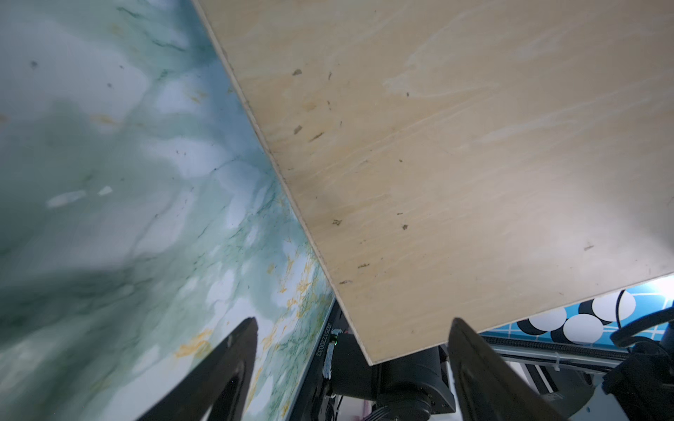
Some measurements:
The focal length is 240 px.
In the left-right direction, the board at column 455, row 165 is displaced from the claw by 5.8 cm right.
Measured in the wrist cam image, the board at column 455, row 165's vertical distance from the end effector's aim line is 4.5 cm up.
The fingertips would draw level with the board at column 455, row 165 after a forward move of 6.1 cm.
